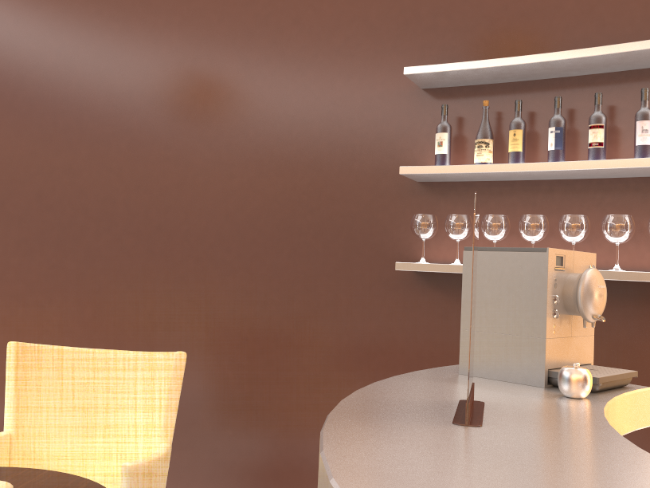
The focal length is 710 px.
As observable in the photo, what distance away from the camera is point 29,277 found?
3.86 meters

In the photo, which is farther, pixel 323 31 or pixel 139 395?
pixel 323 31

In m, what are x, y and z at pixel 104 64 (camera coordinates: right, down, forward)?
(-1.20, -0.98, 3.85)

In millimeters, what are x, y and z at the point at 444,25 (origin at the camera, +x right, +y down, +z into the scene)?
(567, -1029, 3310)

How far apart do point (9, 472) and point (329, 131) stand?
2065 mm

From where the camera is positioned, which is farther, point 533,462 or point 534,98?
point 534,98

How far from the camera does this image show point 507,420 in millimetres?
1298

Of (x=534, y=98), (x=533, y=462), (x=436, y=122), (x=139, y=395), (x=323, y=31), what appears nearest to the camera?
(x=533, y=462)

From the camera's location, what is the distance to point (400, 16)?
341 centimetres

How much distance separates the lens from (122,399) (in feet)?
9.59

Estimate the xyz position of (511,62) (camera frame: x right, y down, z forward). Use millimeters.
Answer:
(773, -750, 2899)

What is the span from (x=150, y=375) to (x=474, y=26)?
6.93 feet

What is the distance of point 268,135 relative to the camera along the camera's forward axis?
3.62 m

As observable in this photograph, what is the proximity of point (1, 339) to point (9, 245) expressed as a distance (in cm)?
51

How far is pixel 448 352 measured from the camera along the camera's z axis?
3218mm

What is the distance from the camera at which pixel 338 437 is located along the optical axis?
1.11 meters

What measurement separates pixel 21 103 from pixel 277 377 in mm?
2074

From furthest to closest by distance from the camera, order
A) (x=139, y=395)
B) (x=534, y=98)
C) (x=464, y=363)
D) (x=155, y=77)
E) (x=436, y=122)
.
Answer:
(x=155, y=77) → (x=436, y=122) → (x=534, y=98) → (x=139, y=395) → (x=464, y=363)

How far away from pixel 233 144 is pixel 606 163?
185 centimetres

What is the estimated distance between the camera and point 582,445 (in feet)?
3.70

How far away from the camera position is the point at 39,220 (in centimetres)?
386

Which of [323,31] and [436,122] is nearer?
[436,122]

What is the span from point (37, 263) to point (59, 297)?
0.22 metres
